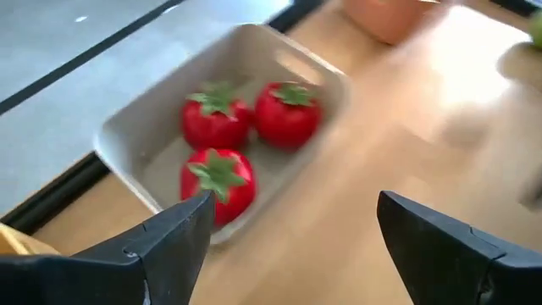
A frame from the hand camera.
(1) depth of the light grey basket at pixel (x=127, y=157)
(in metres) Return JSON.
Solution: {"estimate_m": 0.27}
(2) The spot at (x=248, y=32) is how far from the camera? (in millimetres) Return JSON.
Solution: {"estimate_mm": 297}
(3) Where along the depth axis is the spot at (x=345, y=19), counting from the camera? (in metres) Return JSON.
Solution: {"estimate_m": 0.41}
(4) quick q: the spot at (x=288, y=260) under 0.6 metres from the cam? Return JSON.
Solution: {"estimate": true}
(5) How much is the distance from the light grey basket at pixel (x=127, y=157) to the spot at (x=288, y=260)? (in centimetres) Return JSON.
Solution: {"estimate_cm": 19}
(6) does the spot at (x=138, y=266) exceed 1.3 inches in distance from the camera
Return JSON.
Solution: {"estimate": true}
